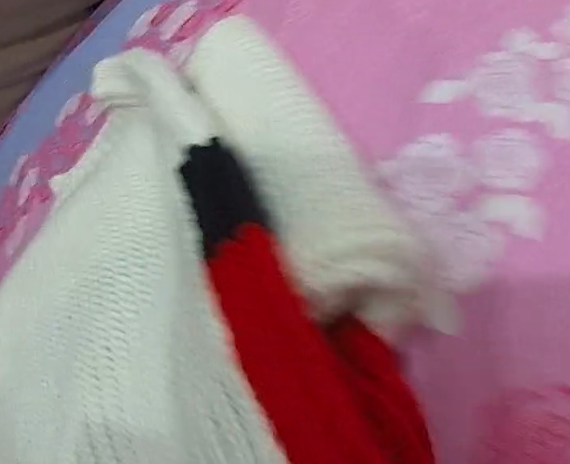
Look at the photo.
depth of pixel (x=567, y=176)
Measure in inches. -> Somewhere near 4.6 inches.
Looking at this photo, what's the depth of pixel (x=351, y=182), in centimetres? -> 14.6 centimetres, roughly.
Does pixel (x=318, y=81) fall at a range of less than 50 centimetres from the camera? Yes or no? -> Yes.
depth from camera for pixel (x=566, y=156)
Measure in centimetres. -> It's about 12.1 centimetres away.
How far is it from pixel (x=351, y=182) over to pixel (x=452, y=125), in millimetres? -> Around 42 millimetres, point to point.
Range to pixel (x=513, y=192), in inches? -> Roughly 5.1 inches from the viewpoint.
